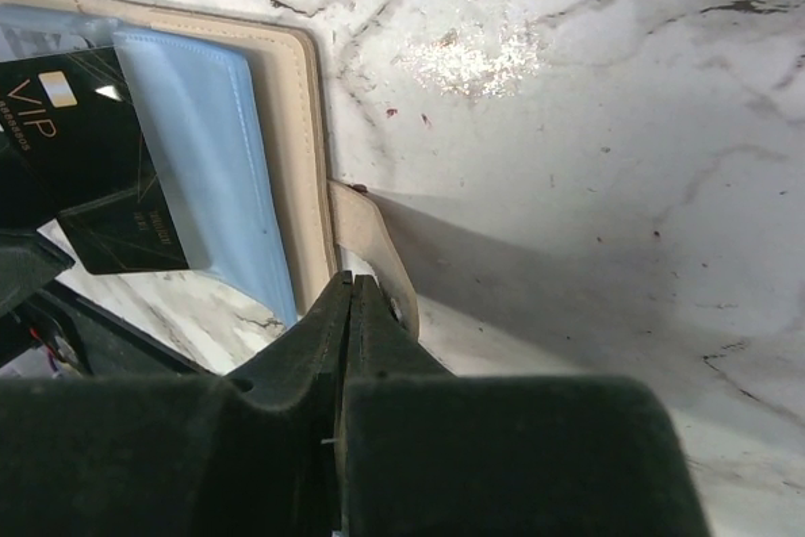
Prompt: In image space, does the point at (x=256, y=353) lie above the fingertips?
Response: No

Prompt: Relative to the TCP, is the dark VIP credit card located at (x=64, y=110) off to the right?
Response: No

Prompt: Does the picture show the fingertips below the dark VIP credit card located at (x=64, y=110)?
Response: Yes

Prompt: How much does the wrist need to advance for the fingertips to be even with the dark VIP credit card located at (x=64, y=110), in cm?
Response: 4.6

